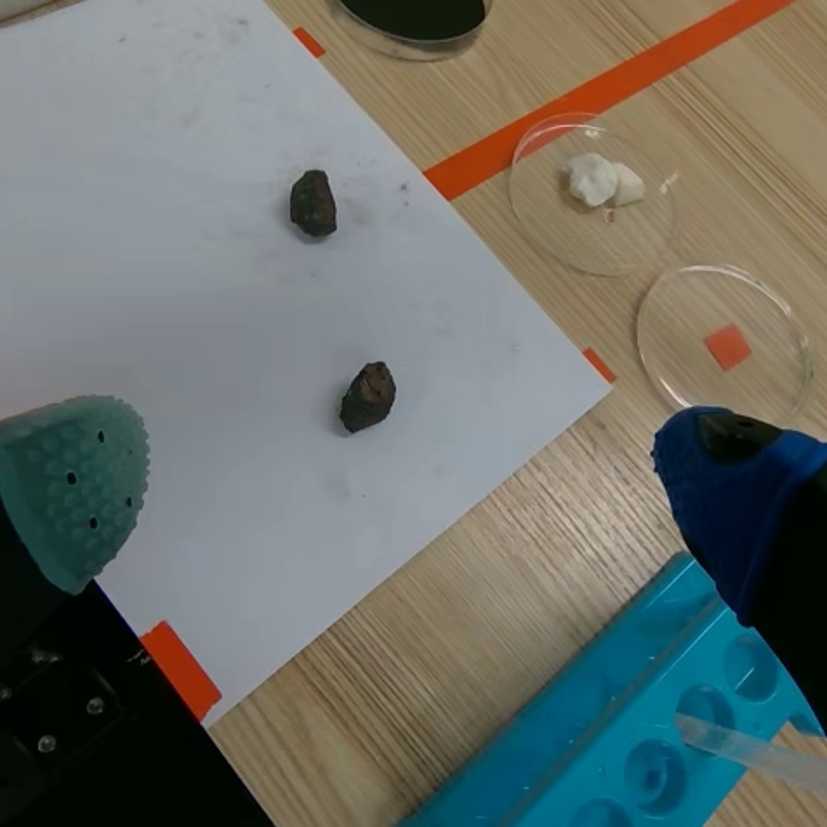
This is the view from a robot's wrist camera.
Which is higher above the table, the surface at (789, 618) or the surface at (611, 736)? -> the surface at (789, 618)
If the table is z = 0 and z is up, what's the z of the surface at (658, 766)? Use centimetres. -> 1.9cm
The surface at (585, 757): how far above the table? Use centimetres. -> 2.3cm
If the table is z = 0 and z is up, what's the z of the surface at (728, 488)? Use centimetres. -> 18.3cm
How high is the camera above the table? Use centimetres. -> 26.6cm
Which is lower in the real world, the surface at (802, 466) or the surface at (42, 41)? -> the surface at (42, 41)
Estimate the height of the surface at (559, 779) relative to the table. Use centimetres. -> 2.3cm
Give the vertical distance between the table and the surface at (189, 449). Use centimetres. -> 0.0cm
